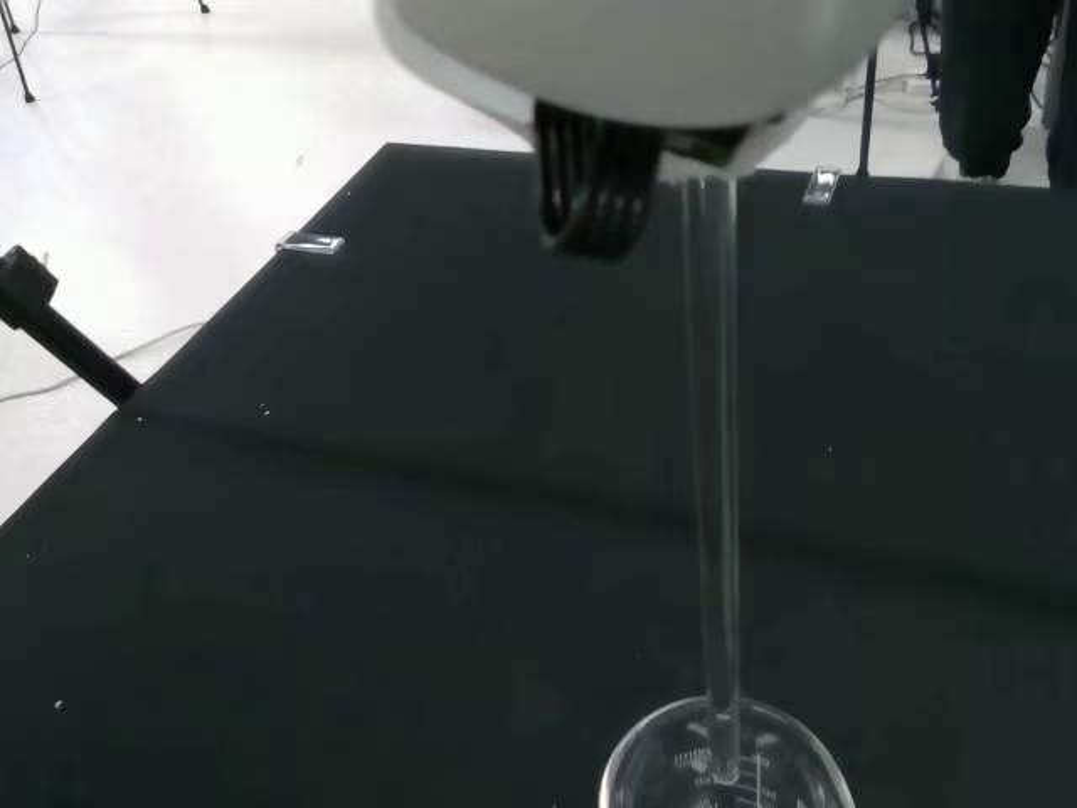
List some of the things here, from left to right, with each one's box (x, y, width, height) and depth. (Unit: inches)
1. clear plastic clip: [276, 231, 69, 23], 28.4 in
2. clear plastic clip: [803, 167, 38, 40], 27.7 in

